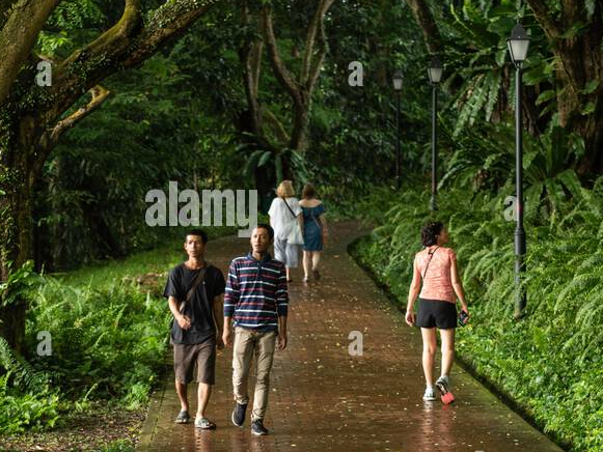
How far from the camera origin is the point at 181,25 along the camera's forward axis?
46.4 feet

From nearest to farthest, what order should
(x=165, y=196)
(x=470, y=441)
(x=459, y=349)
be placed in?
(x=470, y=441), (x=459, y=349), (x=165, y=196)

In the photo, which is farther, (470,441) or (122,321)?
(122,321)

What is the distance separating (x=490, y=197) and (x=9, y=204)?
35.2ft

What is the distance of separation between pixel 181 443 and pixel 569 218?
8.42m

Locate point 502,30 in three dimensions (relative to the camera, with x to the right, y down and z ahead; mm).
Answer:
(3724, -3631, 25718)

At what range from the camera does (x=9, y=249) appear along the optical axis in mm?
14563

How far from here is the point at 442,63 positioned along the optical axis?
2789 cm

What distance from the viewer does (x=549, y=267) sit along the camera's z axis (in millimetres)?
16505

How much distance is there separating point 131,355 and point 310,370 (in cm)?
219

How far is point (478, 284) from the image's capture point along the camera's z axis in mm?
20484

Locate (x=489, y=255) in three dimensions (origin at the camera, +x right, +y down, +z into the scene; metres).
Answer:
(2.55, 0.41, 18.77)

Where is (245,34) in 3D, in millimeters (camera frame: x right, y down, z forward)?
(-1396, -4740, 33798)

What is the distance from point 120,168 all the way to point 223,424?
55.1ft

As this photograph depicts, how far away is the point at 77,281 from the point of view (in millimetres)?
26325

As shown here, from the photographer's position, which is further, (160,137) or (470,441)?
(160,137)

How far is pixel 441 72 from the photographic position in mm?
26899

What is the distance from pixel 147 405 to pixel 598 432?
4881 mm

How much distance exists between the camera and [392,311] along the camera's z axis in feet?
69.8

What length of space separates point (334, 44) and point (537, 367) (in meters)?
28.1

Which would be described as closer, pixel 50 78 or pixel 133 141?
pixel 50 78

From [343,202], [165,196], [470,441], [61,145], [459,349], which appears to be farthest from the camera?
[343,202]

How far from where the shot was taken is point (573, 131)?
2079 centimetres
